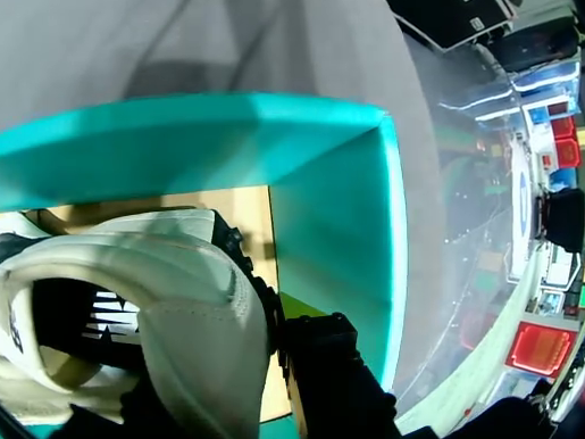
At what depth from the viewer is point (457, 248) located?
4.958ft

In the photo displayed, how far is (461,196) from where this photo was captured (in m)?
1.62

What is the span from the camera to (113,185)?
0.352 feet

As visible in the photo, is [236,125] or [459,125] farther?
[459,125]

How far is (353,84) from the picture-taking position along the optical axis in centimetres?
24.7

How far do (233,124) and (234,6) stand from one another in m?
0.25

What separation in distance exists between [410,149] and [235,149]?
0.28 metres

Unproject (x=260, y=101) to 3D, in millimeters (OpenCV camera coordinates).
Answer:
(-8, -33, 62)

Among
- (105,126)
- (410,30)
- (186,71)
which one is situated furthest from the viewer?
(410,30)

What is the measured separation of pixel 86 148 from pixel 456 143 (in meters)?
2.21

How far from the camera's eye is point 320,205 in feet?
0.42

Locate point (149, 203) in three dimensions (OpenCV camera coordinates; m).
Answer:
(-0.112, -0.012, 0.165)

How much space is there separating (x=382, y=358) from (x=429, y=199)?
283 millimetres

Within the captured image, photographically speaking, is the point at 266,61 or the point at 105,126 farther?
the point at 266,61

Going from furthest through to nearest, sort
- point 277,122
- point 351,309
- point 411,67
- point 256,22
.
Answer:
point 411,67 > point 256,22 > point 351,309 > point 277,122

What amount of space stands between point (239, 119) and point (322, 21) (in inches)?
11.28

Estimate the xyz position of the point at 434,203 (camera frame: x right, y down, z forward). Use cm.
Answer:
(21.3, -2.1, 31.4)

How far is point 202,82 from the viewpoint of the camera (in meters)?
0.18

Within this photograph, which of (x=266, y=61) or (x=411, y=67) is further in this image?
(x=411, y=67)

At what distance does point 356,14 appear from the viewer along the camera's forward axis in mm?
255

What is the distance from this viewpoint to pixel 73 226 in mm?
136

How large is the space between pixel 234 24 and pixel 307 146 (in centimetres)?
20.5

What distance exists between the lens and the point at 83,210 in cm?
14.0
